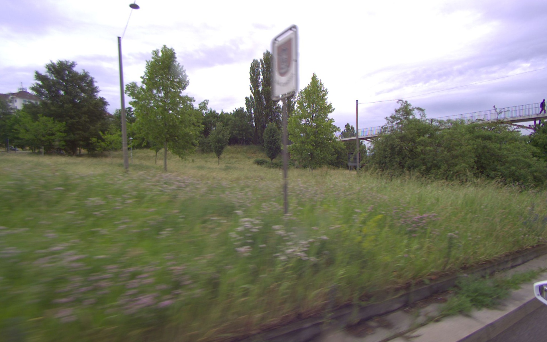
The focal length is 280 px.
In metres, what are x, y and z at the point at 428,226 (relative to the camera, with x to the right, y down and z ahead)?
(2.30, 0.77, 4.23)

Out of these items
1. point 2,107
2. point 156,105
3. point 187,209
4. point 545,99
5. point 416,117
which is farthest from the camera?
point 2,107

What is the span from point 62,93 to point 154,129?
85.4 ft

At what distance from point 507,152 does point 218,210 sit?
39.3ft

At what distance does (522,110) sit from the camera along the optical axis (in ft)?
105

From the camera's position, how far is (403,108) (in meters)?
12.1

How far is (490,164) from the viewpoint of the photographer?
10380 mm

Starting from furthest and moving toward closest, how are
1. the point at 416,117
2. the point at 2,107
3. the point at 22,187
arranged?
the point at 2,107
the point at 416,117
the point at 22,187

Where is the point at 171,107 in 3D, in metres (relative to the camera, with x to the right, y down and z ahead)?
(-9.62, -5.80, 25.82)

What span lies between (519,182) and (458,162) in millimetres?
1904

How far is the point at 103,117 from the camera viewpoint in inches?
1954

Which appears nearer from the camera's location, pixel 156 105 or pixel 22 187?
pixel 22 187

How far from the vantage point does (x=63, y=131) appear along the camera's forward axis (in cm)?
3887

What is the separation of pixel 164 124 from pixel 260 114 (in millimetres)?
40449

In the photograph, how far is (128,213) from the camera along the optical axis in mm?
3956

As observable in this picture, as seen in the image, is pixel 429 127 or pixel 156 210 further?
pixel 429 127

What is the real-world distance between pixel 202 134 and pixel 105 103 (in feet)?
63.3

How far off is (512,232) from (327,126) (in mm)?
31040

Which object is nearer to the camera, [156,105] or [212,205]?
[212,205]

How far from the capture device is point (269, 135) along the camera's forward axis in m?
51.4

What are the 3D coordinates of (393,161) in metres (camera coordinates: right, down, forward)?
(5.14, -0.50, 12.23)

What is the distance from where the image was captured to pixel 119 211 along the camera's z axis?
403cm

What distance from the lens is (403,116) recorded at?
13045 millimetres
